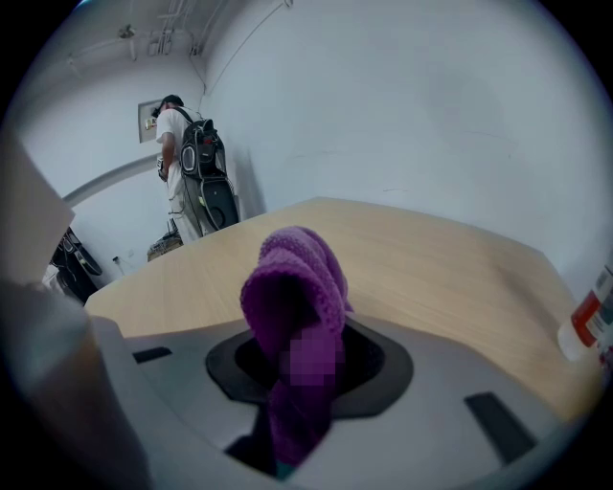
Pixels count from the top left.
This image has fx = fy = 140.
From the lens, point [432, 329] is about twelve centimetres away.
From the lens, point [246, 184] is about one hundred twenty-eight centimetres away.
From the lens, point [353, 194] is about sixty-three centimetres away.
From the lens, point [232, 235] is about forty centimetres away.
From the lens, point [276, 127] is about seventy-seven centimetres away.
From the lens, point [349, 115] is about forty-eight centimetres away.
